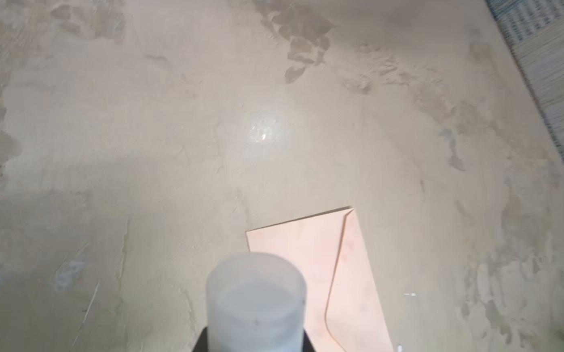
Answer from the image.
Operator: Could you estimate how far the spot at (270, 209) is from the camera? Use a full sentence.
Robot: The camera sees the spot at (270, 209) at a depth of 22.6 centimeters.
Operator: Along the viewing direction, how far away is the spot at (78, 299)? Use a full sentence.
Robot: The camera is separated from the spot at (78, 299) by 14.6 centimeters.
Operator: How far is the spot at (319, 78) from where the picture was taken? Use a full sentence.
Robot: From the viewpoint of this photo, the spot at (319, 78) is 30.4 centimeters away.
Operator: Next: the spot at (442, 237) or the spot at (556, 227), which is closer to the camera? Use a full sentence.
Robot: Of the spot at (442, 237) and the spot at (556, 227), the shallower in depth is the spot at (442, 237).
